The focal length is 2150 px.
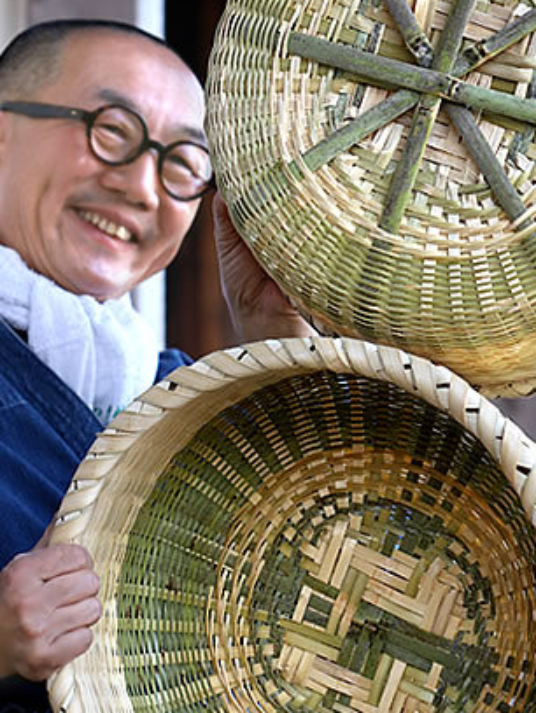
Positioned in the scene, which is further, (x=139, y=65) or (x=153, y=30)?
(x=153, y=30)

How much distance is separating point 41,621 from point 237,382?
31 cm

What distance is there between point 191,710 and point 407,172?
549 millimetres

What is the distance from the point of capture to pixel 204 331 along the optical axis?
4471mm

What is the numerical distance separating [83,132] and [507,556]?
2.17 ft

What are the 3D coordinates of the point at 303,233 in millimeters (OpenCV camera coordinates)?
(31, -107, 1890)

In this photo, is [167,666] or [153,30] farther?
[153,30]

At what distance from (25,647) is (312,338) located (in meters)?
0.35

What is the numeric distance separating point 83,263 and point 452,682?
1.97 feet

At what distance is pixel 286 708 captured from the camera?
2052 mm

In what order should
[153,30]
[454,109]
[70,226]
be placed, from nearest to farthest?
[454,109], [70,226], [153,30]

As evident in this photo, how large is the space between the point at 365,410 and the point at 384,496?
0.09m

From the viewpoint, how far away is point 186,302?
14.9ft

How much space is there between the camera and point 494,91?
6.02 ft

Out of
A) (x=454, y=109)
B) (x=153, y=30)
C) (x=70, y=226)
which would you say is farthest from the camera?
(x=153, y=30)

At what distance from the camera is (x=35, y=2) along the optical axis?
3.07 metres

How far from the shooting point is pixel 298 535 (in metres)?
2.09

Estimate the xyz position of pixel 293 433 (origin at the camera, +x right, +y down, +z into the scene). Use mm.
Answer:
(25, 75, 2094)

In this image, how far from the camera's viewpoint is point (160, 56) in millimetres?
2325

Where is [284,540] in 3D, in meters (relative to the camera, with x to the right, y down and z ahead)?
(0.02, 0.18, 2.09)

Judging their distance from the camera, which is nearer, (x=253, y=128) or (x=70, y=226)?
(x=253, y=128)

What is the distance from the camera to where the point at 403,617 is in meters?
2.03

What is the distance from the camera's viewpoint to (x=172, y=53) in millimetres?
2357
